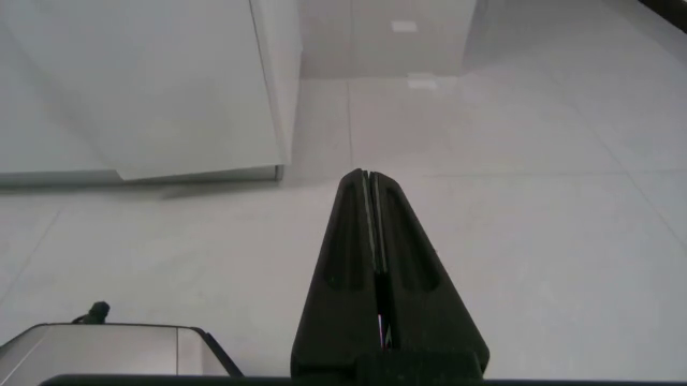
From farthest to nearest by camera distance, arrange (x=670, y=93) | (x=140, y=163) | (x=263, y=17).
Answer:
(x=670, y=93) → (x=140, y=163) → (x=263, y=17)

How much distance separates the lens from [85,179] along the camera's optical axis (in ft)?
3.123

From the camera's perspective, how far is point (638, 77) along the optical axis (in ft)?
4.194

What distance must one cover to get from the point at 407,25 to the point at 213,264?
1003 mm

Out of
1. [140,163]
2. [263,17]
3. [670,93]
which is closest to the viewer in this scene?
[263,17]

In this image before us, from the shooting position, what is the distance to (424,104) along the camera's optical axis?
1193mm

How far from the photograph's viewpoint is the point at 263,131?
79.6 cm

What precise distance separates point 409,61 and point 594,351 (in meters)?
1.056

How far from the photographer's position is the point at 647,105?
1.169m

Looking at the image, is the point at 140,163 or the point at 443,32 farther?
the point at 443,32

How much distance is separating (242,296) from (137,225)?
0.352m

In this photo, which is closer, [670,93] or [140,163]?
[140,163]

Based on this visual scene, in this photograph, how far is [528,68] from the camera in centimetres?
133.1

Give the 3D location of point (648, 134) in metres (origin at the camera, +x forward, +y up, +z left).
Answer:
(1.075, 0.190, -0.940)

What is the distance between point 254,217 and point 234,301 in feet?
0.736

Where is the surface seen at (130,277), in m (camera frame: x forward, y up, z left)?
(0.787, -0.184, 0.479)

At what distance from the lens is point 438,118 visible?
1147mm

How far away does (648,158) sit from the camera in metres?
1.013

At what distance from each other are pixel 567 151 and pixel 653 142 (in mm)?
275

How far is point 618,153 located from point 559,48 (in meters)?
0.624

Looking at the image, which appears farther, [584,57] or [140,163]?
[584,57]

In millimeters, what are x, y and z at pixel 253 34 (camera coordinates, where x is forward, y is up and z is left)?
(632, 291, 162)

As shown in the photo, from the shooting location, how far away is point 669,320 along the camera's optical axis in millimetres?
720
